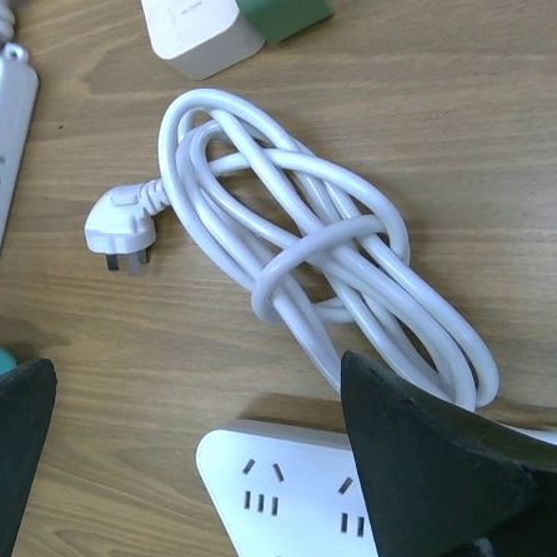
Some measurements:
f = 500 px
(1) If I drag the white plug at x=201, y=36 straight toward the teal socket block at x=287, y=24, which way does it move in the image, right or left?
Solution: Right.
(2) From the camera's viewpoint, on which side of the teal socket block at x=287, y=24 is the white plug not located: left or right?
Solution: Right.
